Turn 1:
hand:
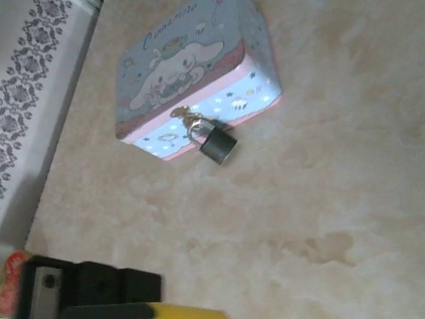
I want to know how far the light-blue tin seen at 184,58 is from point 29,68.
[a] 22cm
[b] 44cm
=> [b] 44cm
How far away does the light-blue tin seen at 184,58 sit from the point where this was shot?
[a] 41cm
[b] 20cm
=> [a] 41cm
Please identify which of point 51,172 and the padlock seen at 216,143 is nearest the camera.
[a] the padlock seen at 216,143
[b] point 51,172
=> [a] the padlock seen at 216,143
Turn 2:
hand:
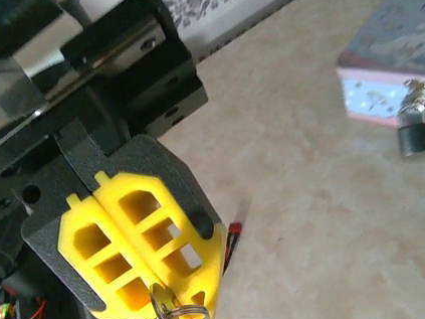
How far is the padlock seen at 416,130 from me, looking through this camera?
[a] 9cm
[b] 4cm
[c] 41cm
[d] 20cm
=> [c] 41cm
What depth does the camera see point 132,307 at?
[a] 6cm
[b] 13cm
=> [b] 13cm
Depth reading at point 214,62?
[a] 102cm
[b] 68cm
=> [b] 68cm
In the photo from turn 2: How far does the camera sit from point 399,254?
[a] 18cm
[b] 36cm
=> [b] 36cm
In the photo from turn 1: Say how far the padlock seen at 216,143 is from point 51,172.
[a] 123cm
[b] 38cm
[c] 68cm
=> [b] 38cm
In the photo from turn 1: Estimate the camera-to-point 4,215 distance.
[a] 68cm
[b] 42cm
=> [a] 68cm
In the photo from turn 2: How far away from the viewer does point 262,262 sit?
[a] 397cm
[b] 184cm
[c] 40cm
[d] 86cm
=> [c] 40cm
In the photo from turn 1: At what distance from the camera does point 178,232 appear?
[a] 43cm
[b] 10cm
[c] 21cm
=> [a] 43cm
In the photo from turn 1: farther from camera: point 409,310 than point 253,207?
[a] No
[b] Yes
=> [a] No
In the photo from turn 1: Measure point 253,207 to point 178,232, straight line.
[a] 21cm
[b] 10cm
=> [b] 10cm
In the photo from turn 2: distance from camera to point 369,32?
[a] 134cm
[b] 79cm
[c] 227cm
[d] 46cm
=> [d] 46cm
